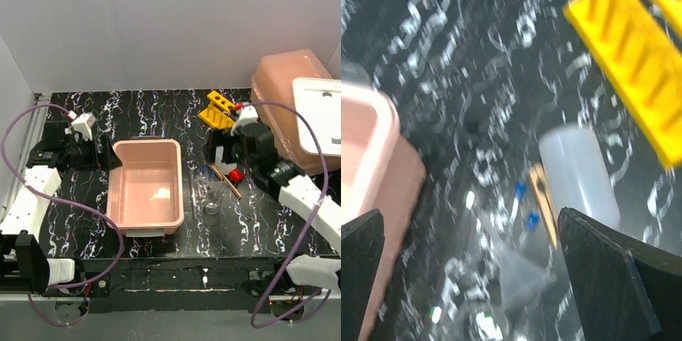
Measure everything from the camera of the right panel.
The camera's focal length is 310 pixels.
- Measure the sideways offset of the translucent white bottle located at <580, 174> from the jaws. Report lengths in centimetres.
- 10.7 centimetres right
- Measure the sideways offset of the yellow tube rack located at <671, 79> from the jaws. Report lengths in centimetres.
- 22.1 centimetres right
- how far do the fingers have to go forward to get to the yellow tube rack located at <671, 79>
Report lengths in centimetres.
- 20.4 centimetres
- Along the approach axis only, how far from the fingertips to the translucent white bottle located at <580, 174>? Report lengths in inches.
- 4.0 inches
